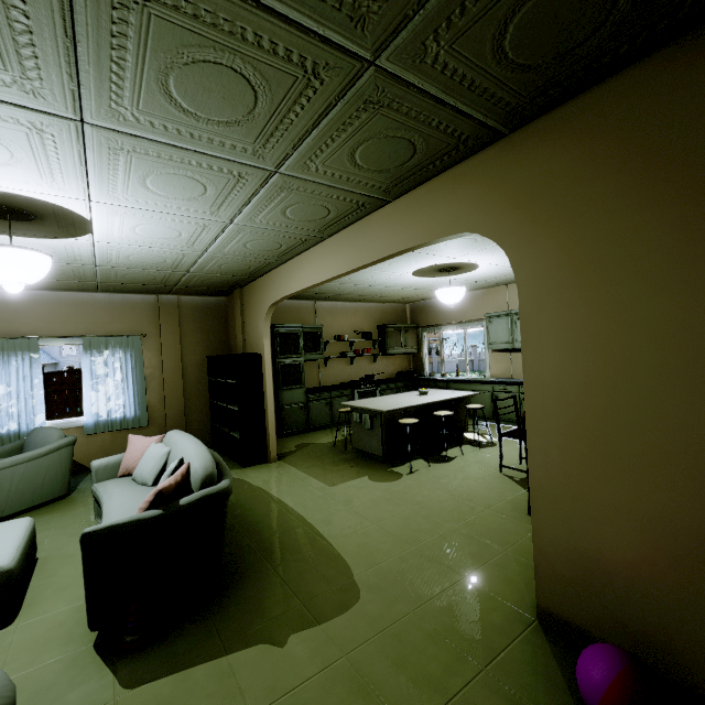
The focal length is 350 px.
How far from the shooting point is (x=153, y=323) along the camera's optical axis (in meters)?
6.15

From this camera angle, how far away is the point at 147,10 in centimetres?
119

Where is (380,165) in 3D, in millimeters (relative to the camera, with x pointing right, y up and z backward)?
(182, 1209, -2283)

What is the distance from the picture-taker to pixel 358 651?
1.90 metres

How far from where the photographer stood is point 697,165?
1.41m

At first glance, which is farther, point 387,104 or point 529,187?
point 529,187

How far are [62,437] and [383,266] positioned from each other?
4.73 m

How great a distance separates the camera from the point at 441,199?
8.06 feet

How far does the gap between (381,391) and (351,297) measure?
2316mm

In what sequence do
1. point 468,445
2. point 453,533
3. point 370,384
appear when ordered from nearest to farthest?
point 453,533
point 468,445
point 370,384

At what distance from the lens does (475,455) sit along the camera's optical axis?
5.11 metres

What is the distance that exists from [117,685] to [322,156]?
3.06m

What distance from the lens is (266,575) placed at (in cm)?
260

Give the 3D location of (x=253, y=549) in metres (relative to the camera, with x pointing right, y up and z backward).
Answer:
(-0.83, -1.66, -2.97)

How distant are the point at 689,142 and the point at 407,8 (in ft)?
4.06

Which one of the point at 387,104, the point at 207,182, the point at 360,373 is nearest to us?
the point at 387,104

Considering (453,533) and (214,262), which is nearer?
(453,533)

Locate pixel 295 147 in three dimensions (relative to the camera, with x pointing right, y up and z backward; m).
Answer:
(-0.33, 1.18, -2.02)

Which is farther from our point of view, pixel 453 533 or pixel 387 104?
pixel 453 533

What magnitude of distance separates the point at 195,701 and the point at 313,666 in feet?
1.85

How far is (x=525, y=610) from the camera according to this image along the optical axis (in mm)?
2113

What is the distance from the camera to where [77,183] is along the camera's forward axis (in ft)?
7.47

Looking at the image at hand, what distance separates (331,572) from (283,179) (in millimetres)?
2814
